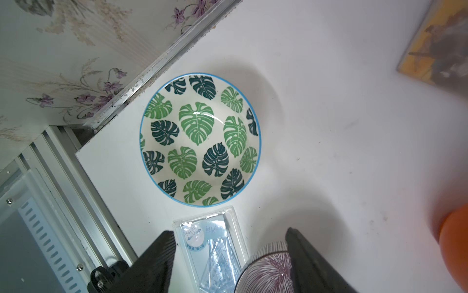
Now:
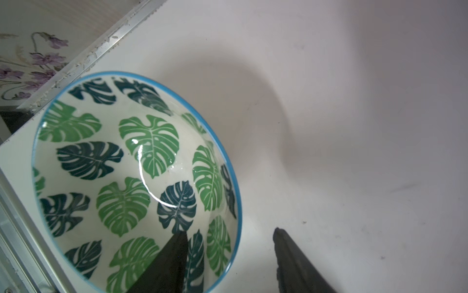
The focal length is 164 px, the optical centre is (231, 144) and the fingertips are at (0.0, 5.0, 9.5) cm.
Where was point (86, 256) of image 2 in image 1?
[169, 186]
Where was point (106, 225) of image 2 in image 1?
[175, 172]
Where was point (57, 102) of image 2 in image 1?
[157, 94]
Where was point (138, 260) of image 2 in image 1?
[198, 189]
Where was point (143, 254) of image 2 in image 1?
[201, 186]
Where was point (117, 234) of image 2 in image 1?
[182, 178]
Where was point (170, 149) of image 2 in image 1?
[209, 124]
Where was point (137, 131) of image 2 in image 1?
[188, 114]
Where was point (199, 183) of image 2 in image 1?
[228, 142]
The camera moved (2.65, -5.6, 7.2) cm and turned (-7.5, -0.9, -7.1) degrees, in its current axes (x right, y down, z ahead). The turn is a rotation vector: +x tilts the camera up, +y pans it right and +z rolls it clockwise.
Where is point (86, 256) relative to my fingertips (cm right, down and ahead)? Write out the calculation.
Same point in image 1: (169, 186)
Lens distortion: small
Without the rotation = (169, 186) rotated by (7.5, 0.9, 7.1) degrees = (170, 156)
Shift in y = 156 − 256 = -100 px
Pixels from centre = 156 − 144 = 12 px
Depth = (focal length × move down − pixels from centre × move ahead) / shift = (164 × (-5.6) − 12 × 7.2) / (-100) = (-918.4 − 86.4) / (-100) = -1004.8 / (-100) = 10.0 cm
Right of the camera ≈ -8.8 cm
Down from the camera ≈ 6.4 cm
Offset = (right, down, depth) − fingertips = (-8.8, 6.4, 10.0) − (0.0, 5.0, 9.5) = (-8.8, 1.4, 0.5) cm
Would the fingertips close on that exact spot? no
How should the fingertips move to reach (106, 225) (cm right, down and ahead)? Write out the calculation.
Same point in image 1: (175, 172)
Lens distortion: small
Without the rotation = (175, 172) rotated by (7.5, 0.9, 7.1) degrees = (177, 143)
Shift in y = 143 − 225 = -82 px
Pixels from centre = 143 − 144 = -1 px
Depth = (focal length × move down − pixels from centre × move ahead) / shift = (164 × (-5.6) − (-1) × 7.2) / (-82) = (-918.4 − (-7.2)) / (-82) = -911.2 / (-82) = 11.1 cm
Right of the camera ≈ -8.4 cm
Down from the camera ≈ 5.1 cm
Offset = (right, down, depth) − fingertips = (-8.4, 5.1, 11.1) − (0.0, 5.0, 9.5) = (-8.4, 0.1, 1.6) cm
Would the fingertips close on that exact spot? no
